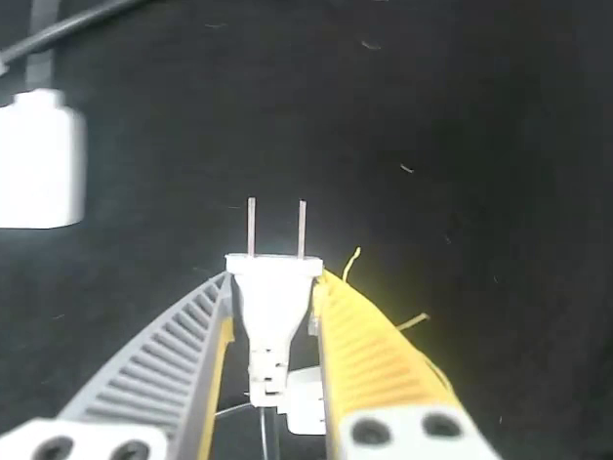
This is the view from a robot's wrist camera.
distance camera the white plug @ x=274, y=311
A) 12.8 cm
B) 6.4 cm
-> A
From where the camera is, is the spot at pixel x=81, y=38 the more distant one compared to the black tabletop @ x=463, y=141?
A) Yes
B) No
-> B
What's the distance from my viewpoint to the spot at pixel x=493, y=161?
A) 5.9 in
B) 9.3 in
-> B
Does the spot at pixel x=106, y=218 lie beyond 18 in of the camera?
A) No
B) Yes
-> A
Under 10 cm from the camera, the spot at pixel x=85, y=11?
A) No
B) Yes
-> A
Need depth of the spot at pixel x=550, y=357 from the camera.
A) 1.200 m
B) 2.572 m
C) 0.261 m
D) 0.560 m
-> C
